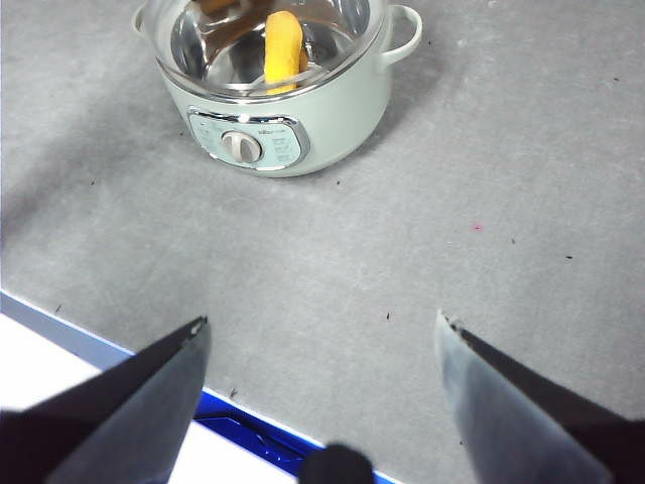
[INFO] closer to fingertips, the pot at 333,101 vs the corn at 284,48: the pot
